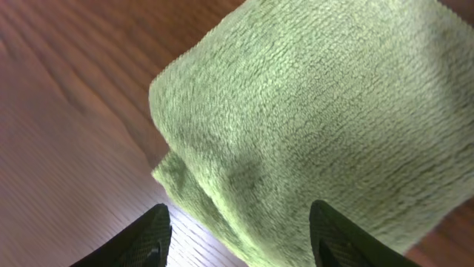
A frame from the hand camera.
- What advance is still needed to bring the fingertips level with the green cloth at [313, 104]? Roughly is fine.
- around 49 mm
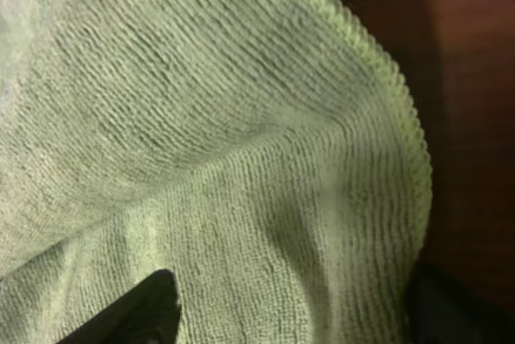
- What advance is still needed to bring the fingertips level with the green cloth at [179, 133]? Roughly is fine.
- around 25 mm
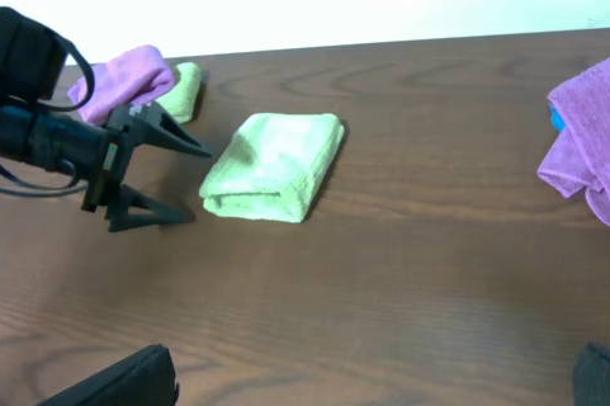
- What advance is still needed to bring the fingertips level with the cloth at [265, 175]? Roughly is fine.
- around 385 mm
